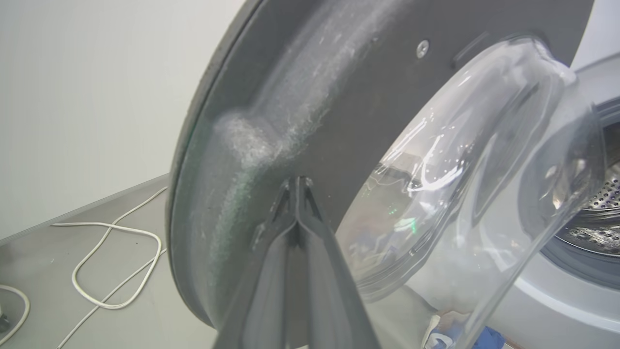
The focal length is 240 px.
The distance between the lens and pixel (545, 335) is 45.1 cm.
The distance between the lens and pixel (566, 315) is 41.5 cm.
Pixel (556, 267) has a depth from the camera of 41.6 cm.
